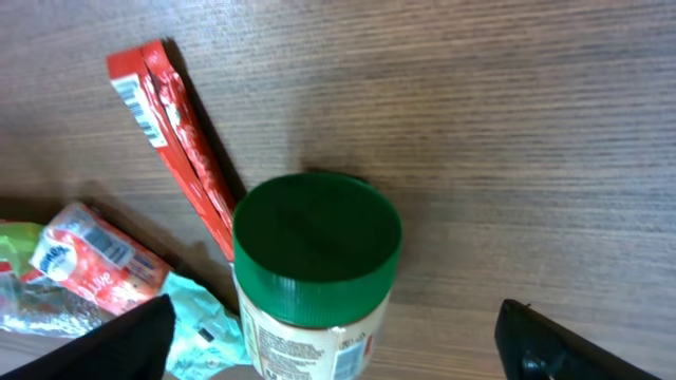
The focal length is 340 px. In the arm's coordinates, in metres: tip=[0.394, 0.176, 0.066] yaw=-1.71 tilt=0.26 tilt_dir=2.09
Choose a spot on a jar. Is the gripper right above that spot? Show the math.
Jar: pixel (318, 225)
Going straight down, the gripper lands at: (357, 223)
Error right in the image ≈ -0.014 m
Error up in the image ≈ -0.002 m
Image right, in the arm's axes = (cos(yaw), sin(yaw)) = (cos(-1.71), sin(-1.71)) = (-0.139, -0.990)
Image up, in the arm's axes = (-sin(yaw), cos(yaw)) = (0.990, -0.139)
Move = error right · image right + error up · image up = -0.014 · (-0.139, -0.990) + (-0.002) · (0.990, -0.139) = (0.000, 0.014) m
New position = tip + move = (0.394, 0.176) + (0.000, 0.014) = (0.394, 0.190) m
Distance to move = √(0.000² + 0.014²) = 0.014 m
Lined up (within 0.02 m)? 0.014 < 0.02, so yes
